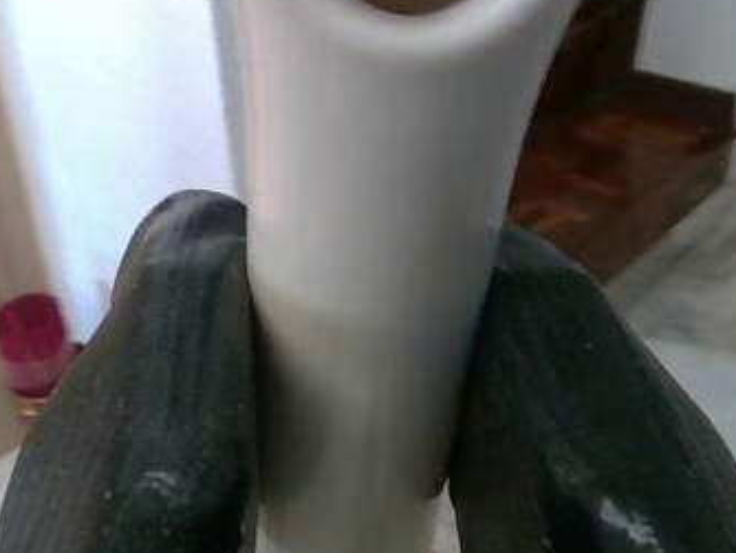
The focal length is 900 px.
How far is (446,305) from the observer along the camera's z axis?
0.233 ft

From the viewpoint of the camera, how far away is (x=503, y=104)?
0.062 meters

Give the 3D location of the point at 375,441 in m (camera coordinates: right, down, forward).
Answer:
(0.001, 0.014, 0.079)

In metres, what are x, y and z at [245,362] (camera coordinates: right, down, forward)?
(-0.009, 0.006, 0.066)

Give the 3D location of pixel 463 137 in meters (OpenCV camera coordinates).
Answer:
(0.007, -0.010, 0.061)

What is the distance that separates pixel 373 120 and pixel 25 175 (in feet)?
3.606

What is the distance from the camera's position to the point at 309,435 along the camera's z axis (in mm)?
78

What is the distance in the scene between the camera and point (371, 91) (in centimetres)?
5.8

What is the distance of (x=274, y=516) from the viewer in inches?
3.39

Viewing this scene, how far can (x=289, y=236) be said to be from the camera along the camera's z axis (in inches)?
2.62

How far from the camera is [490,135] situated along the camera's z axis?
63 mm

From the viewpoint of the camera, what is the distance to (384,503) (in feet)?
0.281

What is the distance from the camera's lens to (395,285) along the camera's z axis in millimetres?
67
